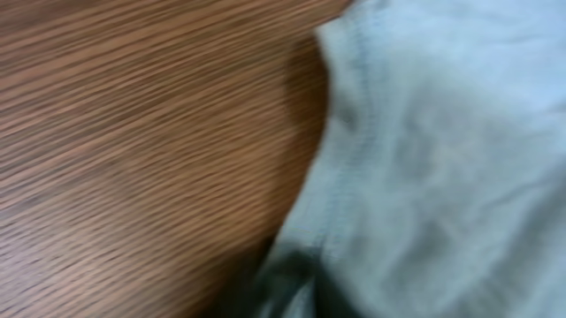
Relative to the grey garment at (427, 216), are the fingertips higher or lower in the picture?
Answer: lower
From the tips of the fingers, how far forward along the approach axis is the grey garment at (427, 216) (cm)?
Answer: 2.5
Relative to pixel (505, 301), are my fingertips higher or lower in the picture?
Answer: higher
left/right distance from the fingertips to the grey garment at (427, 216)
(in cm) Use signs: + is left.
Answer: -6.0
